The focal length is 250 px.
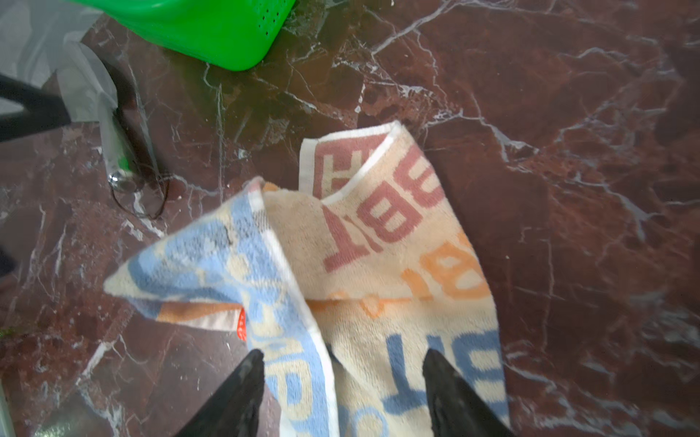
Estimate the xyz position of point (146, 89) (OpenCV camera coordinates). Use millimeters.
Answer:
(-242, -153, 307)

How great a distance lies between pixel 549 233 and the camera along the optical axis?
166mm

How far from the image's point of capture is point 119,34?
13.72 inches

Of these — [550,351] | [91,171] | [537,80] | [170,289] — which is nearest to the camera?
[170,289]

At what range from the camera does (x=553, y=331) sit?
15.4 cm

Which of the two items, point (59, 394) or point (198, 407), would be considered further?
point (59, 394)

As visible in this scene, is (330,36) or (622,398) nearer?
(622,398)

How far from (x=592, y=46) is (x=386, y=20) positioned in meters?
0.164

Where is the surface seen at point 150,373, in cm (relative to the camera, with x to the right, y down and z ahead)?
(-17.0, 12.9, 22.0)

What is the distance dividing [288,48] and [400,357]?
29.0 cm

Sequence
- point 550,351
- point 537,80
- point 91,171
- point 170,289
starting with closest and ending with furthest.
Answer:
point 170,289 < point 550,351 < point 537,80 < point 91,171

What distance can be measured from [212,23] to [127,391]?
0.309 metres

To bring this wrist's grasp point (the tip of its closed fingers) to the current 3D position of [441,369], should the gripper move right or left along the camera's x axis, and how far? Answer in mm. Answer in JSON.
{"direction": "right", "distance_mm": 34}

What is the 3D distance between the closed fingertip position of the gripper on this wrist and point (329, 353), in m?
0.092

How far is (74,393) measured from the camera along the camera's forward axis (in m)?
0.236

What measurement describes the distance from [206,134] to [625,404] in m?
0.378

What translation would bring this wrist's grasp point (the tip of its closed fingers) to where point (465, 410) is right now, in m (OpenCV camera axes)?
(0.034, -0.004, -0.030)

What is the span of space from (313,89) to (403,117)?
3.67 inches

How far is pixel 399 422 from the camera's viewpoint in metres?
0.157

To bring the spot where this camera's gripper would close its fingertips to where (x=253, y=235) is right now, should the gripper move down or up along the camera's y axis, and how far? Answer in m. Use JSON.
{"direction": "up", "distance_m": 0.044}

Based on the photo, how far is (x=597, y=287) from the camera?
153 mm

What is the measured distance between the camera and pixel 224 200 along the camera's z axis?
241 millimetres

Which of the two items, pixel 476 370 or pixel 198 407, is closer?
pixel 476 370

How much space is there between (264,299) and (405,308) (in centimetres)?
10.1

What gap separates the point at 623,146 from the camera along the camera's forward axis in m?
0.165

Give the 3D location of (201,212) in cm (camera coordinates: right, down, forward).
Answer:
(-13.8, -0.7, 24.4)

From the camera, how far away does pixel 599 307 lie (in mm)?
151
